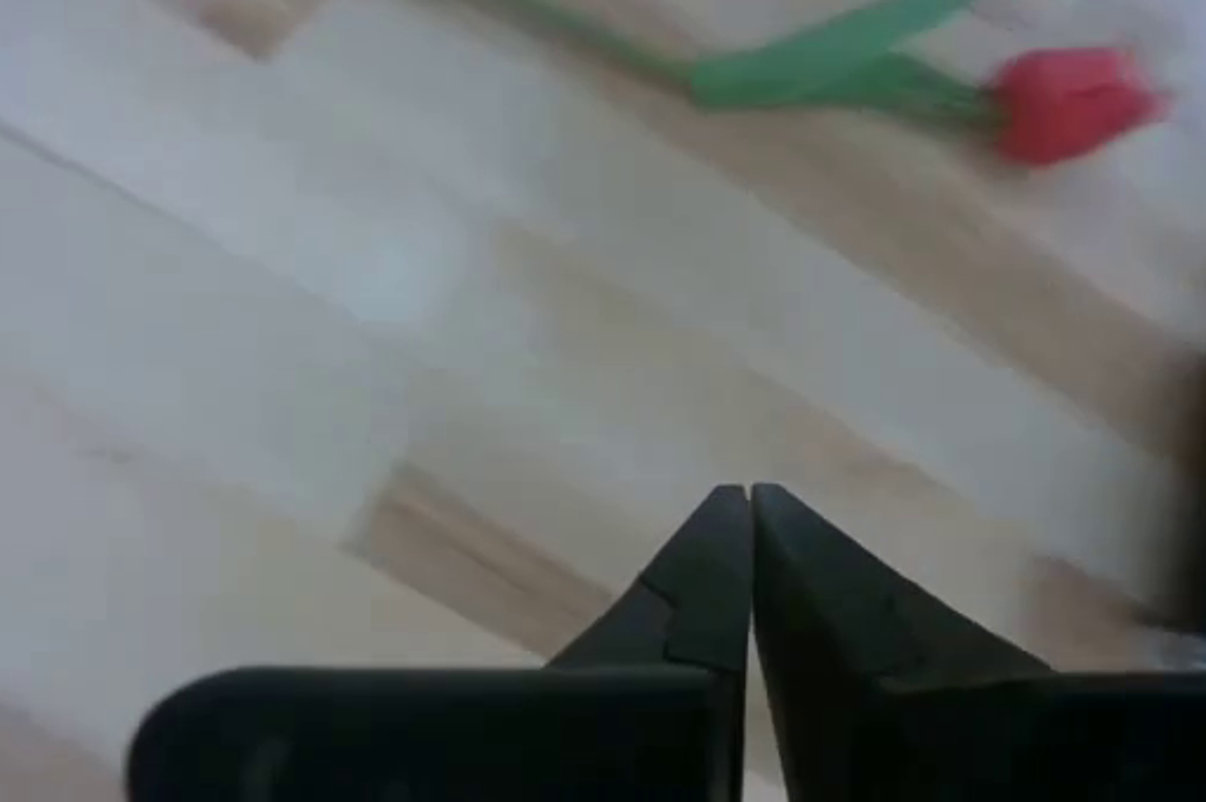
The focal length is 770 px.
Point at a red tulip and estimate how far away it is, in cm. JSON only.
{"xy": [1070, 97], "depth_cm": 21.9}
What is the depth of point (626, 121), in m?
0.208
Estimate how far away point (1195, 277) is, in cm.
25.0
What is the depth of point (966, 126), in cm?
23.9
